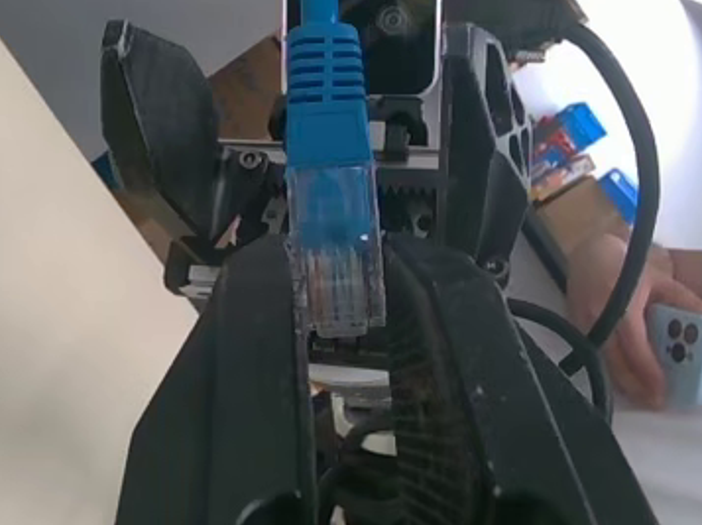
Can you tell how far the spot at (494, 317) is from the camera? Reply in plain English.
The depth of the spot at (494, 317) is 3.0 inches.

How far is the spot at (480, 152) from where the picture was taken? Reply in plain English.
The estimated depth of the spot at (480, 152) from the camera is 7.2 inches.

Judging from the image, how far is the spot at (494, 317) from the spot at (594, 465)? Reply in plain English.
Measured in 3D, the distance from the spot at (494, 317) to the spot at (594, 465) is 0.7 inches.

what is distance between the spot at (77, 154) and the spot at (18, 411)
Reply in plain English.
distance from the spot at (77, 154) to the spot at (18, 411) is roughly 12.8 inches

